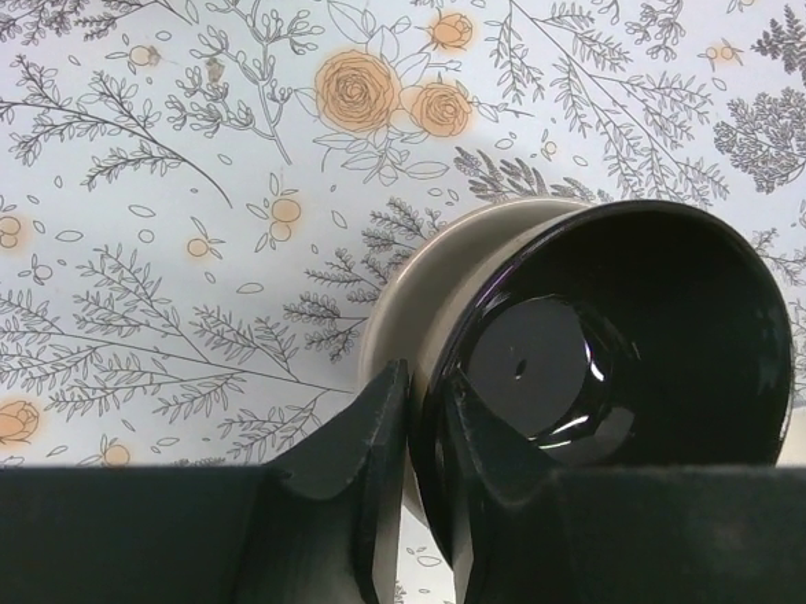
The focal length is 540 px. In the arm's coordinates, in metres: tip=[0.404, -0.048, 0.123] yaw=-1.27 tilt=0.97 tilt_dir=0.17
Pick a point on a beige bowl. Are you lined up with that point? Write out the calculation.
Beige bowl: pixel (407, 310)
Going straight down, the gripper lands at: (423, 377)
Offset right in the picture ≈ -0.004 m
Offset up in the picture ≈ 0.019 m
Picture right, in the arm's axes = (cos(yaw), sin(yaw)) = (cos(-1.27), sin(-1.27)) = (0.296, -0.955)
Picture up, in the arm's axes = (-sin(yaw), cos(yaw)) = (0.955, 0.296)
Move = offset right × picture right + offset up × picture up = -0.004 × (0.296, -0.955) + 0.019 × (0.955, 0.296) = (0.017, 0.009) m
Goal = tip + move = (0.404, -0.048) + (0.017, 0.009) = (0.421, -0.039) m
Length of the move = √(0.017² + 0.009²) = 0.019 m
Lined up (within 0.02 m)? 0.019 < 0.02, so yes
